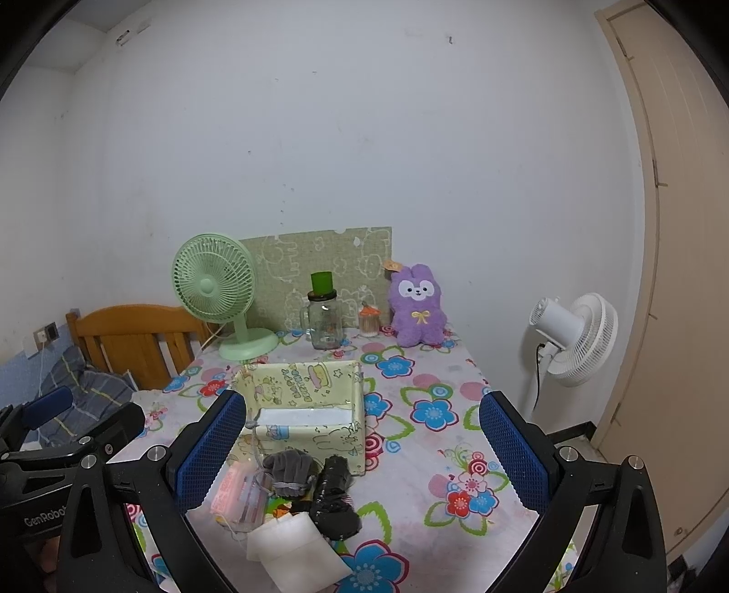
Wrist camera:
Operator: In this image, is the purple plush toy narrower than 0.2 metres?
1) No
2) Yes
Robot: 2) Yes
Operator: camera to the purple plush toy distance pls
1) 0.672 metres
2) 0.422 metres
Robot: 1) 0.672 metres
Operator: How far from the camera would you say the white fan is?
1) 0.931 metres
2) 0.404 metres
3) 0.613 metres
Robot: 3) 0.613 metres
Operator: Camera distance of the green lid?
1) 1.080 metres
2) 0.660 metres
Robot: 2) 0.660 metres
